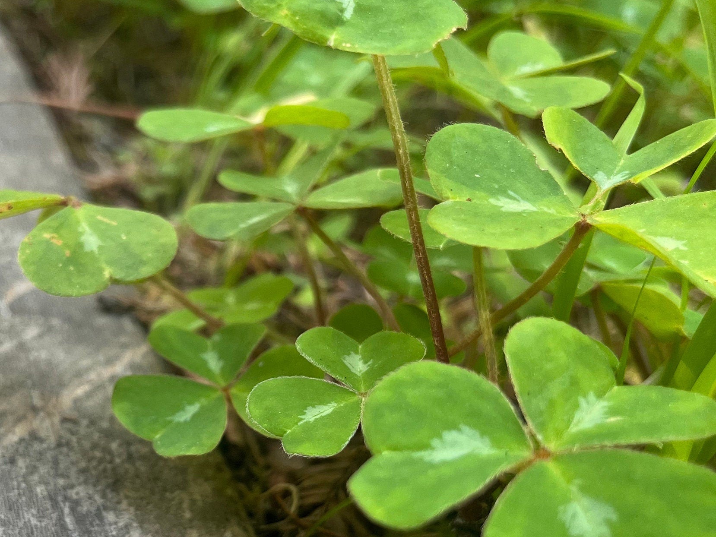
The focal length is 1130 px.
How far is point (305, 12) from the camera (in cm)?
14.3
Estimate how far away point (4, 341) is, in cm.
20.2
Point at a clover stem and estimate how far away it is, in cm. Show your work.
Pixel: (410, 204)
Edges: (379, 54), (444, 362)
Size in pixels = √((444 - 379)² + (362 - 54)²) = 315 px
Actual size ≈ 4.3 cm
Distance from the camera = focal length · actual size / size in pixels = 1130 · 4.3 / 315 = 15.4 cm
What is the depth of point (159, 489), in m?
0.180
